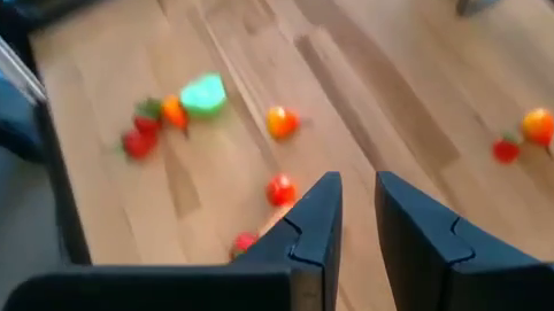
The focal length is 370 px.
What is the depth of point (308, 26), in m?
0.475
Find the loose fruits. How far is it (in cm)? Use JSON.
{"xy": [281, 189], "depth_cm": 37.9}
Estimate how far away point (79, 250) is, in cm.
40.1
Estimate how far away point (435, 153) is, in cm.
39.9
